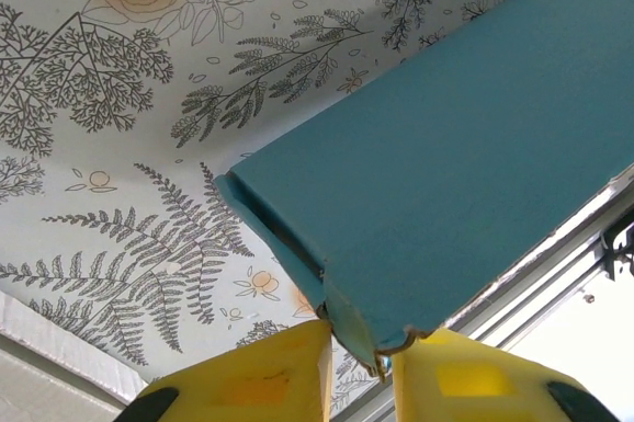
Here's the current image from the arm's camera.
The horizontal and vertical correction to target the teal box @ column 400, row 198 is 1.0 centimeters to the right and 1.8 centimeters up.
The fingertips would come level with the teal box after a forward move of 3.2 centimeters.
